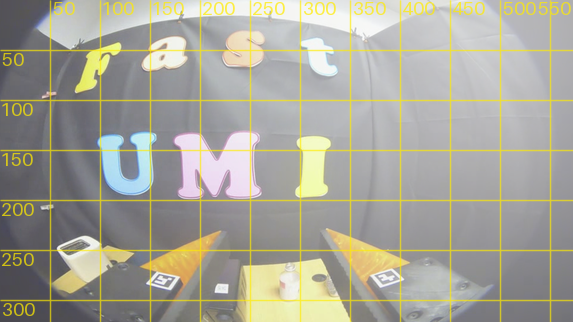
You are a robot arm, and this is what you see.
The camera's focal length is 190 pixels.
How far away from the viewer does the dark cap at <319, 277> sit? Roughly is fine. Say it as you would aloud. five hundred sixty-eight millimetres
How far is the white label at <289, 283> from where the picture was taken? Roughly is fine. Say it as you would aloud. four hundred twenty-three millimetres
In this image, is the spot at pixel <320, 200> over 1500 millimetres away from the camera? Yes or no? no
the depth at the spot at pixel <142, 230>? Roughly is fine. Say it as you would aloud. six hundred thirty-nine millimetres
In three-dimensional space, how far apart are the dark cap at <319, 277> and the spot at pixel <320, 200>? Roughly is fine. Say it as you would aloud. three hundred ninety-two millimetres
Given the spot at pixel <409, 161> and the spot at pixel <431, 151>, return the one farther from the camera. the spot at pixel <409, 161>
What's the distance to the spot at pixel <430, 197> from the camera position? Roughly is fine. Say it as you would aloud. six hundred twenty-five millimetres
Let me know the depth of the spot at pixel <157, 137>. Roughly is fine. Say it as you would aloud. six hundred thirty-five millimetres
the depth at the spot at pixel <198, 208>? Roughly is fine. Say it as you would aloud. seven hundred seven millimetres
